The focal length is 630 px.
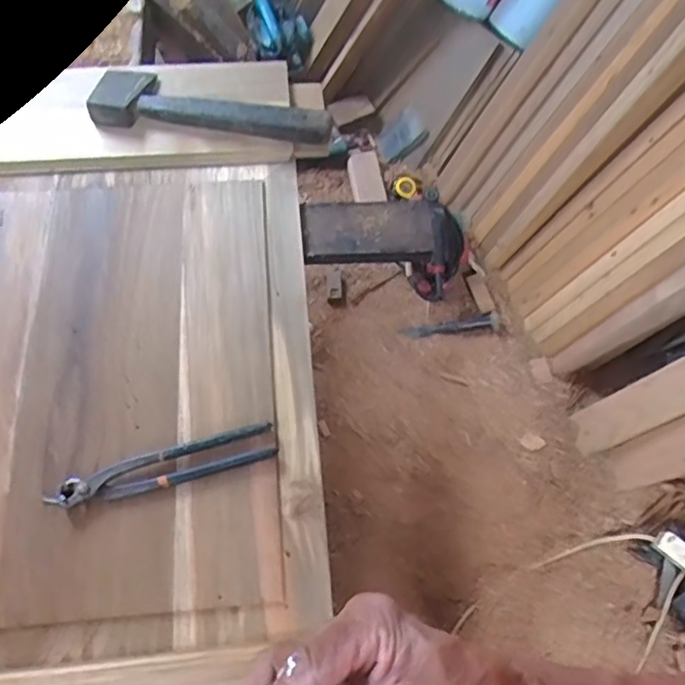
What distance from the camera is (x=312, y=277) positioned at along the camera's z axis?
1495mm

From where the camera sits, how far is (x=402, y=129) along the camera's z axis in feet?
5.087

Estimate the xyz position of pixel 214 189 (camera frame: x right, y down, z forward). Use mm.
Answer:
(-166, -198, 818)

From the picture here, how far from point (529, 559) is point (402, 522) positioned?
260 mm

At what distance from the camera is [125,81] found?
0.868 metres

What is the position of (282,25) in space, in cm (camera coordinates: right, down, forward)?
(-14.4, -76.1, 151.3)

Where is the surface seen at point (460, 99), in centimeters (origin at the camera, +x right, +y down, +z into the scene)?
(25.9, -53.6, 138.6)

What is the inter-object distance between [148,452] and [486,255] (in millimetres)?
1068

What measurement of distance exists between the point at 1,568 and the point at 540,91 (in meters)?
1.084

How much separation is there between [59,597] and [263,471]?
8.86 inches

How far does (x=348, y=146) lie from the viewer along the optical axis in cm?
157.1

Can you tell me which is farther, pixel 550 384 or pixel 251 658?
pixel 550 384

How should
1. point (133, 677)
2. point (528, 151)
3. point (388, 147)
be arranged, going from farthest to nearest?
point (388, 147) → point (528, 151) → point (133, 677)

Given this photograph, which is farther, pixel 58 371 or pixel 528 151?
pixel 528 151

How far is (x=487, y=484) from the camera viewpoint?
1319mm

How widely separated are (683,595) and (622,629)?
166 millimetres

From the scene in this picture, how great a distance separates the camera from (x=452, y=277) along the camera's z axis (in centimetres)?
146.2

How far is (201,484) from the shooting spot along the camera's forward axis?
65.3 centimetres

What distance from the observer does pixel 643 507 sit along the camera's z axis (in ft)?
4.374

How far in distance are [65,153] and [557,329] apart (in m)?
1.052

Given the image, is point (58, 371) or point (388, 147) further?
point (388, 147)

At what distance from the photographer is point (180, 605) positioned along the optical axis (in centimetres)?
60.5

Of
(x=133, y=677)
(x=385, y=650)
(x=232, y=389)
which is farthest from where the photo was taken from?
(x=232, y=389)
